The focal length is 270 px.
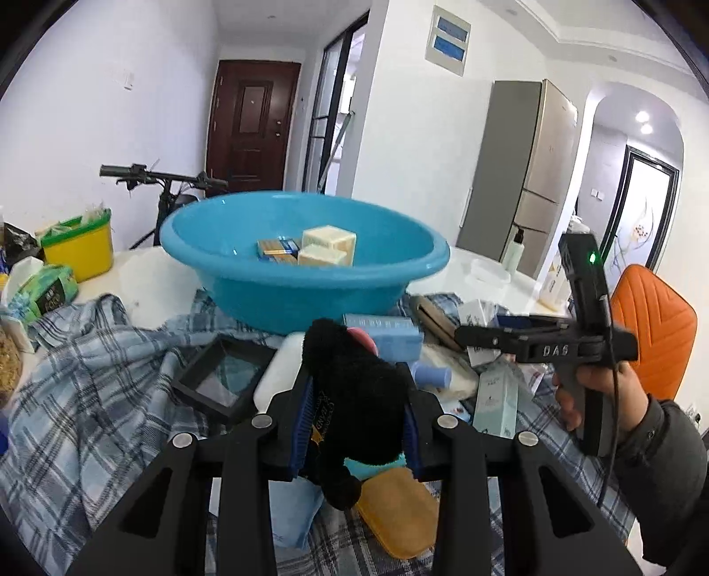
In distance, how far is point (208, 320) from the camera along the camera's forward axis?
26.6 cm

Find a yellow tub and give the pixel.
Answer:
(82,247)

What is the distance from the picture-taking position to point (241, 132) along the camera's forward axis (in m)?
3.108

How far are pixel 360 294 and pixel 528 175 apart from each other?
5.728 feet

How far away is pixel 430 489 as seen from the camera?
0.152m

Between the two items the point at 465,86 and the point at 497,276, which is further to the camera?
the point at 465,86

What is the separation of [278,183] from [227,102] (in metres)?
1.540

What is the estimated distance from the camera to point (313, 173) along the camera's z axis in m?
2.743

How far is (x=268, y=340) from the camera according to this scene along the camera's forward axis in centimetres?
25.6

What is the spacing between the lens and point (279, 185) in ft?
12.432

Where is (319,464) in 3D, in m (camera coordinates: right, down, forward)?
(-0.014, 0.069, 0.099)

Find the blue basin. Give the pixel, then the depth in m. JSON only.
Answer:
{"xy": [306, 305], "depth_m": 0.223}

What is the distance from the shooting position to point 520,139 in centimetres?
130.5

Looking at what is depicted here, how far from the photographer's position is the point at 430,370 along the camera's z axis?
0.595 ft

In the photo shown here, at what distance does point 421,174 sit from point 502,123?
2.458 ft

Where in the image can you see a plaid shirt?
(89, 380)

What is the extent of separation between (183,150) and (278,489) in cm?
276.5

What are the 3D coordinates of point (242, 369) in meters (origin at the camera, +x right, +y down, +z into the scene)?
(-0.097, 0.061, 0.218)

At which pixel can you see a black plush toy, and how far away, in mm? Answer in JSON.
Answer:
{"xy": [354, 380], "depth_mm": 102}

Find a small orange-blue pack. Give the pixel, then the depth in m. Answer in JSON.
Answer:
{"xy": [277, 250], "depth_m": 0.401}

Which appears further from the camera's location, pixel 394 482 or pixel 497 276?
pixel 497 276
